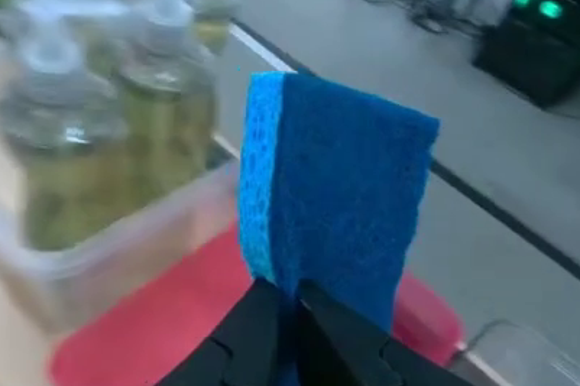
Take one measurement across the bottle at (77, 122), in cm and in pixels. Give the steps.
Actual size ≈ 6.0 cm
Endpoints: (5, 139), (119, 113)
Apparent size = √((119 - 5)² + (139 - 113)²) = 117 px
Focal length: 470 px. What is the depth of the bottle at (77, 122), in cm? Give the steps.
Depth = focal length · actual size / apparent size = 470 · 6.0 / 117 = 24.1 cm
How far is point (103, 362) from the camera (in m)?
0.362
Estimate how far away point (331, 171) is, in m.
0.109
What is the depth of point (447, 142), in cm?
205.1
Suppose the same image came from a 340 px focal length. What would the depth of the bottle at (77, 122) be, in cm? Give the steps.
Depth = focal length · actual size / apparent size = 340 · 6.0 / 117 = 17.4 cm
